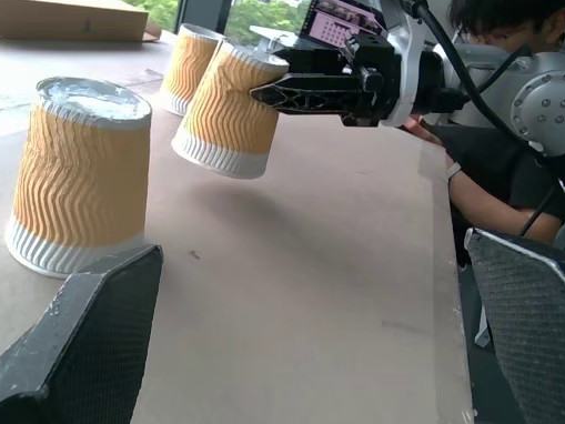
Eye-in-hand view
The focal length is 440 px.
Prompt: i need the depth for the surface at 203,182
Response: 0.336m

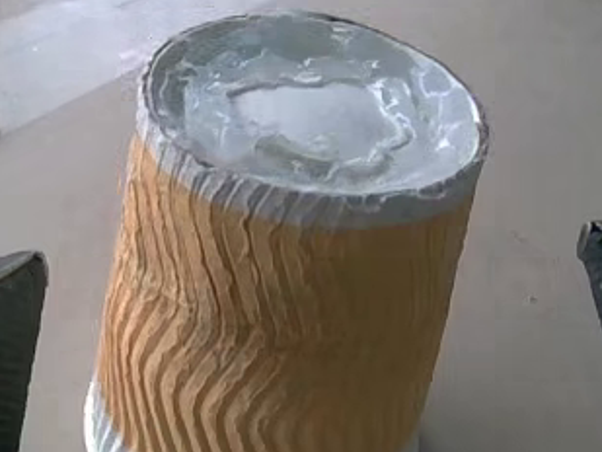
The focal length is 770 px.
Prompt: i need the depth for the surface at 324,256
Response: 0.106m

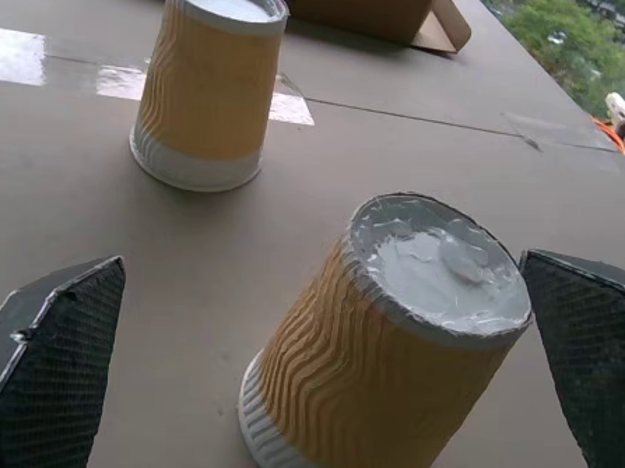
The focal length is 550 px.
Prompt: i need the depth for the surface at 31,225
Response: 0.211m

